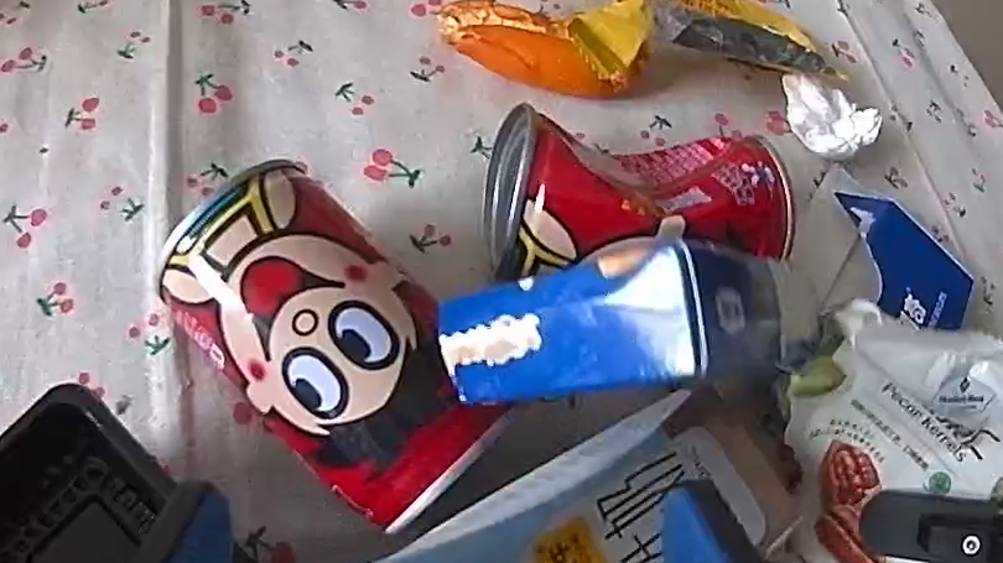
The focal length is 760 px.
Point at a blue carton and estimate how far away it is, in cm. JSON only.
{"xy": [644, 313], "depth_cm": 13.8}
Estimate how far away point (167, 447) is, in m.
0.189
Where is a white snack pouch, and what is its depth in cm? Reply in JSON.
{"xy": [946, 413], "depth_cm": 16.0}
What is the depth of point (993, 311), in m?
0.249
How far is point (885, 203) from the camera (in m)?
0.239
